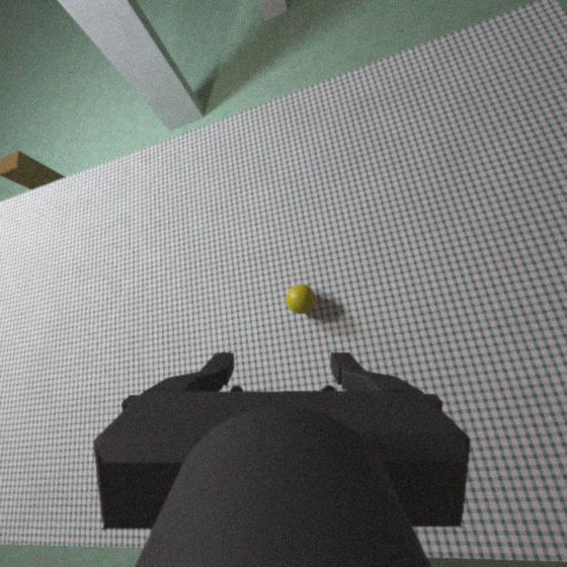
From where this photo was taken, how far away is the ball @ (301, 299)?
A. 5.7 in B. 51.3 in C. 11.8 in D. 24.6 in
C.
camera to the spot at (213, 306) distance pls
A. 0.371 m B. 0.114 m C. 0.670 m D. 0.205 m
A.
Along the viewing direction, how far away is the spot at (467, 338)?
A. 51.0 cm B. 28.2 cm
B.
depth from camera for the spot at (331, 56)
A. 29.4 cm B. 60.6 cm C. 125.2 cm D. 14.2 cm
C.
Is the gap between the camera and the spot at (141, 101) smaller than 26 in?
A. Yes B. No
B.
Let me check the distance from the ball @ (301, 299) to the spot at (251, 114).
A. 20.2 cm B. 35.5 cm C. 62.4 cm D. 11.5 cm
B.
